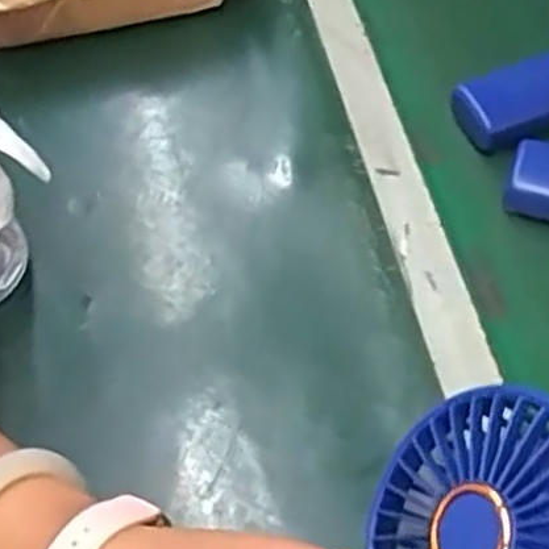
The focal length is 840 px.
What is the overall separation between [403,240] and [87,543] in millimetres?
230

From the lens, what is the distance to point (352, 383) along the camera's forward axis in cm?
40.0

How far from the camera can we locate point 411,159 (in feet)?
1.592

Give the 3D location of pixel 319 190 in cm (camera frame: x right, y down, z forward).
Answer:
(2.5, -4.7, 46.5)

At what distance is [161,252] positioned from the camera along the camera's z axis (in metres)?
0.453

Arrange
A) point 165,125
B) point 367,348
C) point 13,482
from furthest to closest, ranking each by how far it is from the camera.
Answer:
1. point 165,125
2. point 367,348
3. point 13,482

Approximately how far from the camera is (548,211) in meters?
0.455

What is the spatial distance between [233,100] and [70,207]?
12.1 cm

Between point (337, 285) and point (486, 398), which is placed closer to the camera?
point (486, 398)

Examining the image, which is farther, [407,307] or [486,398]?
[407,307]

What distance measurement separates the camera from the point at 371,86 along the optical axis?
52.3 centimetres

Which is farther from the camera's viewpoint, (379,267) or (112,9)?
(112,9)

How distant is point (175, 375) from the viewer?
41.9 centimetres

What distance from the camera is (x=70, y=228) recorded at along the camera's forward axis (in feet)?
1.508

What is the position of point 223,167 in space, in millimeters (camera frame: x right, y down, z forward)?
(-29, -61, 481)

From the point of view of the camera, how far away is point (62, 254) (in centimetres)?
45.3

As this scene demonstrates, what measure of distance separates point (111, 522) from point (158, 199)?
0.668 ft

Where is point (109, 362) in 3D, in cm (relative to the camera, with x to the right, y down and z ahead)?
(-8.1, 4.3, 42.6)

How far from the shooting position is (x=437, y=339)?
1.410 feet

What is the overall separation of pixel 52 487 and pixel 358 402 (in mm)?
140

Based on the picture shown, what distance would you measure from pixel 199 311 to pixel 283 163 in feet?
0.328

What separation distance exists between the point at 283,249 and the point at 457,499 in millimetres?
216

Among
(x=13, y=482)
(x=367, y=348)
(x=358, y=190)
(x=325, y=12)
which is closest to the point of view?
(x=13, y=482)
